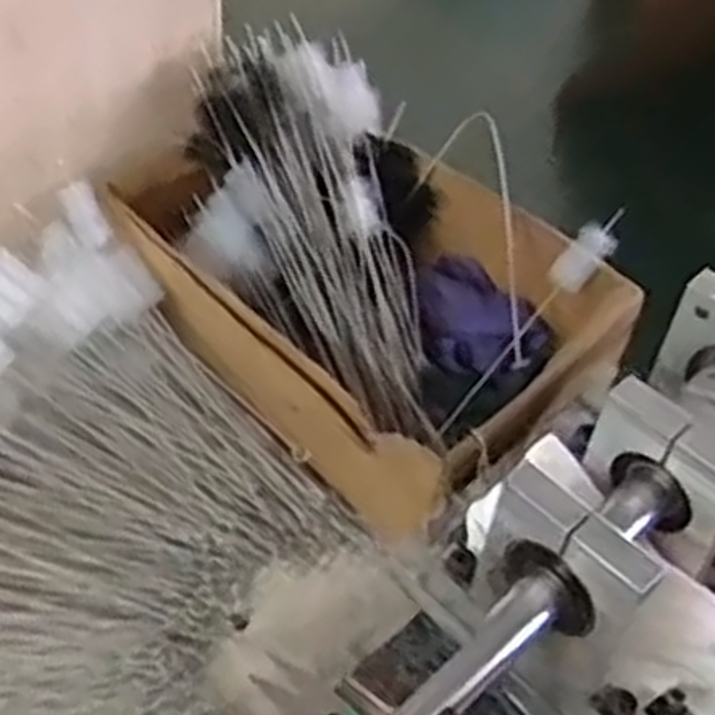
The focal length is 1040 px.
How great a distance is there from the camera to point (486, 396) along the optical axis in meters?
0.603

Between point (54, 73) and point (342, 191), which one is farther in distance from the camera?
point (342, 191)

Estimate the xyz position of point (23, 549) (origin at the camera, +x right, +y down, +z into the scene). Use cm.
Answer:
(-16.8, 9.6, 52.4)

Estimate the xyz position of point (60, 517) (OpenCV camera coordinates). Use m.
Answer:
(-0.155, 0.083, 0.543)

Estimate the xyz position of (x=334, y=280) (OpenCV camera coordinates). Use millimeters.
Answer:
(-14, -47, 626)

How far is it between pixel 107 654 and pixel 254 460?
5.18 inches

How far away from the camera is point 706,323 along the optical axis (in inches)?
19.08

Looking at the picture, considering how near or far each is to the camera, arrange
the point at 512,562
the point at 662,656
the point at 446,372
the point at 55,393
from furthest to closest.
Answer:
the point at 446,372, the point at 55,393, the point at 662,656, the point at 512,562

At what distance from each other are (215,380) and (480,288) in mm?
181

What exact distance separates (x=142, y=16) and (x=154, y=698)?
37.3 centimetres

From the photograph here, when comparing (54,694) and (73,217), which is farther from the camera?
(73,217)

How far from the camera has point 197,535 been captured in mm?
564

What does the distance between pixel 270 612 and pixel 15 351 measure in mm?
195

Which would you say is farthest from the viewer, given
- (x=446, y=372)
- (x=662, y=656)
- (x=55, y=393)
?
(x=446, y=372)

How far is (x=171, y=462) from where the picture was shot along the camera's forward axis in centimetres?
57.4

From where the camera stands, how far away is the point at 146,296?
1.958 ft

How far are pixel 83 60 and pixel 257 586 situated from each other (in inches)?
12.32

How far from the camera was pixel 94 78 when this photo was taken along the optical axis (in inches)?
23.44

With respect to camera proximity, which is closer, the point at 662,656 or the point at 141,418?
the point at 662,656

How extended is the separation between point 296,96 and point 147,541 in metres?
0.287

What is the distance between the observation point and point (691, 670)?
1.532 ft

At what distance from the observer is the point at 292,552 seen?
575mm

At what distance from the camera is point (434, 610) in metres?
0.491
